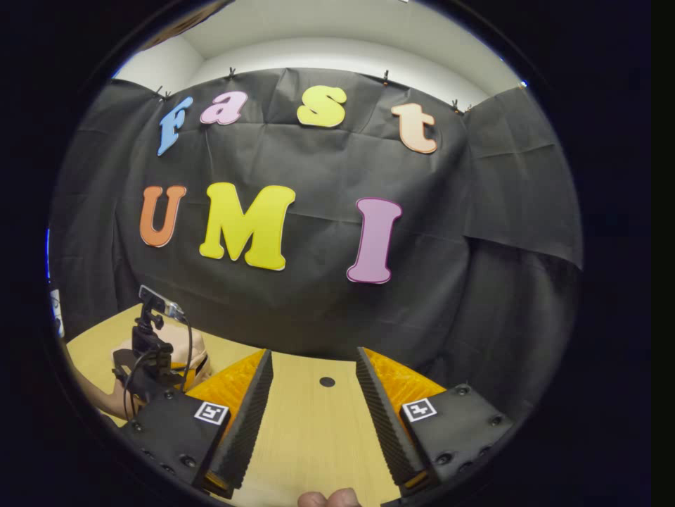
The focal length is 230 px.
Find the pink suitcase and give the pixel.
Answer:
[199,353]

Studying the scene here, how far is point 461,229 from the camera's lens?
867mm

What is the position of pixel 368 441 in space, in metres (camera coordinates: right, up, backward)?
(0.109, -0.552, -0.405)

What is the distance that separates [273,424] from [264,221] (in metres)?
0.750

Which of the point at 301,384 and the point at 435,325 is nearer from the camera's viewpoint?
the point at 301,384

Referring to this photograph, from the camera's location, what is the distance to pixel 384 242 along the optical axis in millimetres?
802

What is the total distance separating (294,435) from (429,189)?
1.015 metres

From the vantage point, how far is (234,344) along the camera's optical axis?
823 millimetres

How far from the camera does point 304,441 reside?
15.18 inches

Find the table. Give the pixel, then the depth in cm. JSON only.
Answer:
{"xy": [306, 437], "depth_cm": 40.3}

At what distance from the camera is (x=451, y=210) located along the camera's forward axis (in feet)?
2.809

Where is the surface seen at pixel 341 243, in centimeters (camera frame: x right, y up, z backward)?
(1.4, 4.1, -79.1)

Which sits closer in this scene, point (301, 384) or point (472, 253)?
point (301, 384)

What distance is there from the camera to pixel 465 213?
2.846ft

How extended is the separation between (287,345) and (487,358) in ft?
2.699

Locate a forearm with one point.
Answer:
[99, 398]

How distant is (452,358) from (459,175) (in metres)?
0.888

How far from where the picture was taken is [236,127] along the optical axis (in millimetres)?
771

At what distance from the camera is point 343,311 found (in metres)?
0.836
